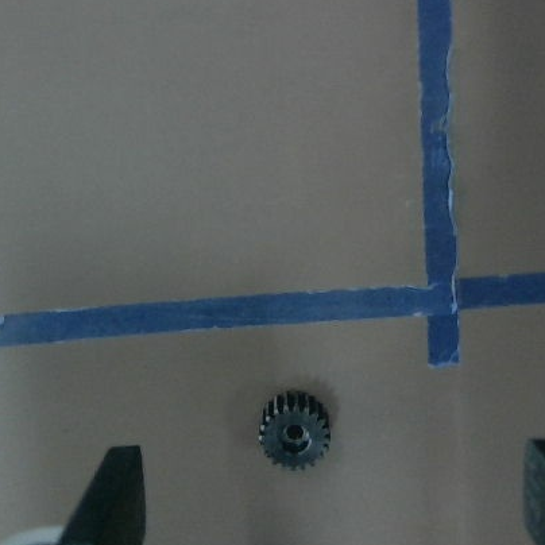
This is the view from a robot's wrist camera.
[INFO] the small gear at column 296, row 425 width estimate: 2.2 cm
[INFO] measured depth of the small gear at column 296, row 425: 19.5 cm
